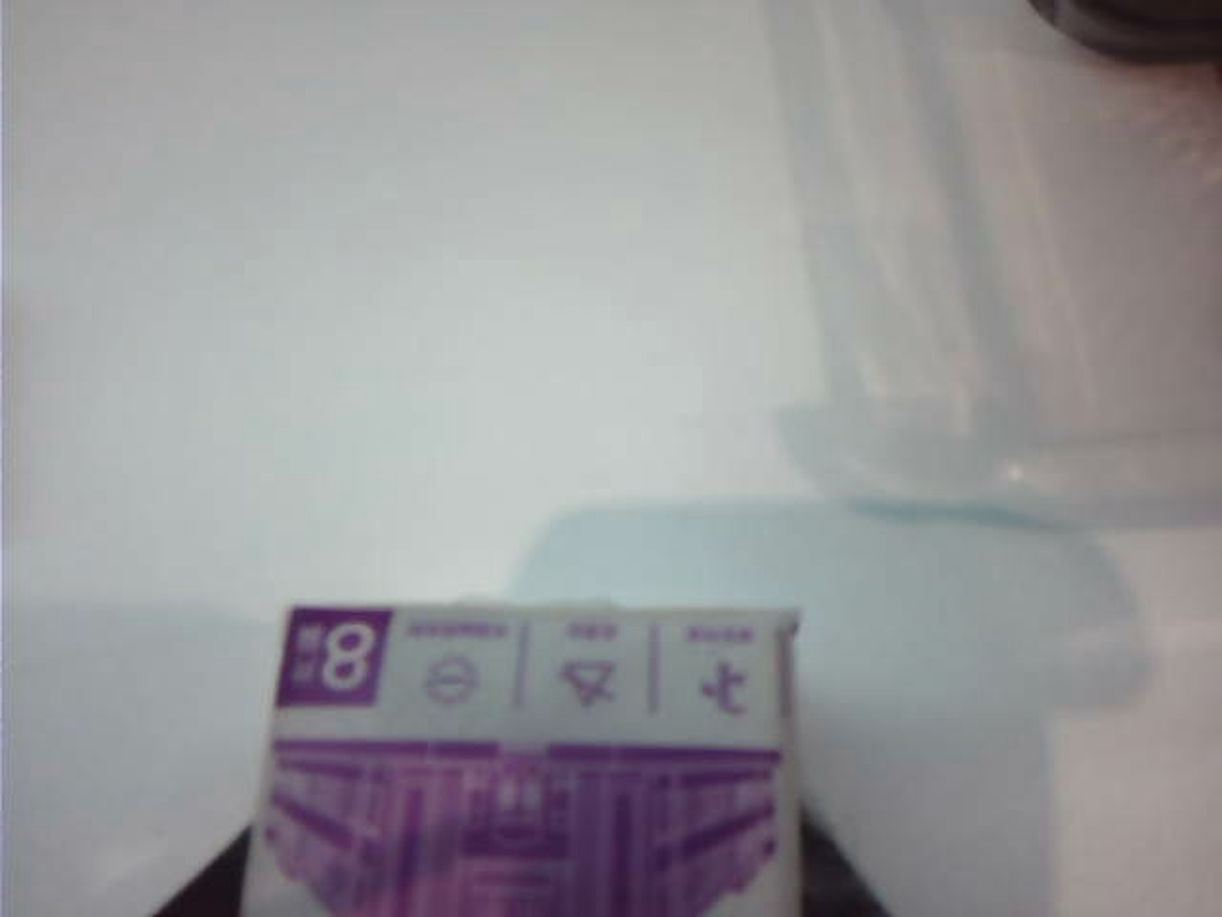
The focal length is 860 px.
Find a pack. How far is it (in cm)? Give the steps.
Location: (529, 755)
Opposite edges: (266, 760), (795, 760)
Apparent size = 795 - 266 = 529 px
Actual size ≈ 5.0 cm
Depth = focal length * actual size / apparent size = 860 * 5.0 / 529 = 8.1 cm
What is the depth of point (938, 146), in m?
0.146
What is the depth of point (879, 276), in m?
0.137
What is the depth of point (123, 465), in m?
0.127
